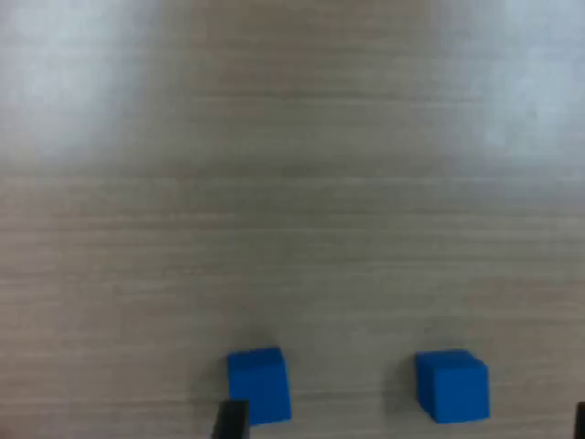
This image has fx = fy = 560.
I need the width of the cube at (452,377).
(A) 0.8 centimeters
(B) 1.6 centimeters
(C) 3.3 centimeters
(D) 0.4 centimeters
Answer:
C
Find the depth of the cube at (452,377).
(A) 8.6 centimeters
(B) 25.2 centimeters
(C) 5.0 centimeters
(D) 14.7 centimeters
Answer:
B
